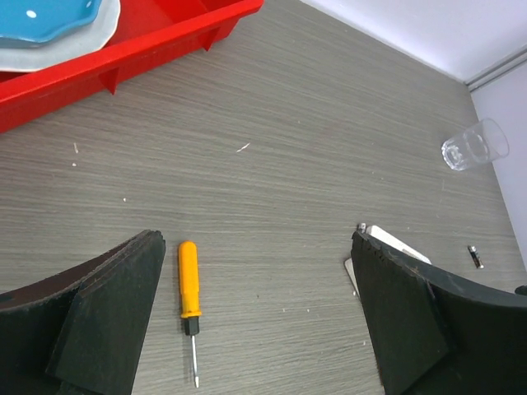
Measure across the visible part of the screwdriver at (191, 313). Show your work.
Real size ≈ 1.8 cm
Edges: (181, 314), (201, 313)
Size in pixels = √((201 − 181)² + (314 − 313)²) = 20 px
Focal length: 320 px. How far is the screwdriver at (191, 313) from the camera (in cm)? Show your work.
Depth = focal length × real size / size in pixels = 320 × 1.8 / 20 = 28.8 cm
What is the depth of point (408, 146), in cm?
60.4
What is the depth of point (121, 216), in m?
0.310
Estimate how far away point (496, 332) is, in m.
0.059
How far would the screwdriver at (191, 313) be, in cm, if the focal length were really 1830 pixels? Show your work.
Depth = focal length × real size / size in pixels = 1830 × 1.8 / 20 = 164.7 cm
